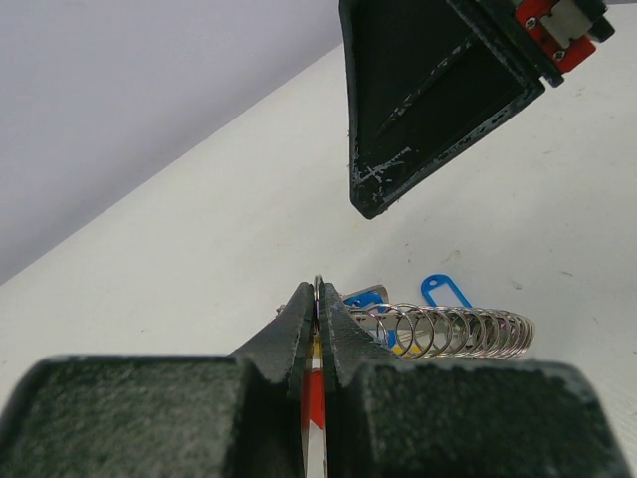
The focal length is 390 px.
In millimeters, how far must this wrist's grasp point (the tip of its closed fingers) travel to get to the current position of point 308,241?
207

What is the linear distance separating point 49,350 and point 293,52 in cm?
56.8

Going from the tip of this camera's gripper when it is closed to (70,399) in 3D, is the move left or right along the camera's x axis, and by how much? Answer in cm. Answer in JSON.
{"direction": "left", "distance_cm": 2.1}

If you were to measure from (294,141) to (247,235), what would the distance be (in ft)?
0.529

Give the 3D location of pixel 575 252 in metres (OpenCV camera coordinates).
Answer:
(0.166, 0.006, 0.249)

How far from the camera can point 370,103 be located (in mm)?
136

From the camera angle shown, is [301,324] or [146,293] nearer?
[301,324]

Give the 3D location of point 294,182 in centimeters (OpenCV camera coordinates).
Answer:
(-2.7, -6.6, 43.1)

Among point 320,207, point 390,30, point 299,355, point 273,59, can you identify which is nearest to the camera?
point 299,355

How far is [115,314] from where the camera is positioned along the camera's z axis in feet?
1.273

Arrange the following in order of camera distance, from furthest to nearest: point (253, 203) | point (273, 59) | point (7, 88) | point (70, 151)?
point (273, 59), point (70, 151), point (7, 88), point (253, 203)

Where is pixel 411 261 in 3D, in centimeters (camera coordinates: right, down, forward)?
(7.0, 1.4, 29.4)

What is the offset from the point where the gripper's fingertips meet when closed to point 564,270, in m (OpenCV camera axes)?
(0.155, -0.001, 0.094)

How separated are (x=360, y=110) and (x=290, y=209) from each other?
26.2cm

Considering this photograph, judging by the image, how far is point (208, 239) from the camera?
41.6 centimetres

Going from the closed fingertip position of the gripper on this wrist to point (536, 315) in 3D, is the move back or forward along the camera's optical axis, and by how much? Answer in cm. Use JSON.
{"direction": "forward", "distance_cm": 8.2}

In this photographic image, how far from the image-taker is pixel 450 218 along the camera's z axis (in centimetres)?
31.0

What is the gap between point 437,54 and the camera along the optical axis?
11.7cm

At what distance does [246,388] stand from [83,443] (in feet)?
0.043

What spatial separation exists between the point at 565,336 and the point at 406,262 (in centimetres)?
11.3

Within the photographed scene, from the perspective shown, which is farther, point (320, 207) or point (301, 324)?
point (320, 207)

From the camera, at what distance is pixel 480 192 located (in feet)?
1.038

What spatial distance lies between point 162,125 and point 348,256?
1.390ft

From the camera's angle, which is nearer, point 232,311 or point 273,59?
point 232,311

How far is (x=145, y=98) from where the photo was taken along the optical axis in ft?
1.861

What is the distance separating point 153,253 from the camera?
439 millimetres

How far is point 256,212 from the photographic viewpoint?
1.373 ft
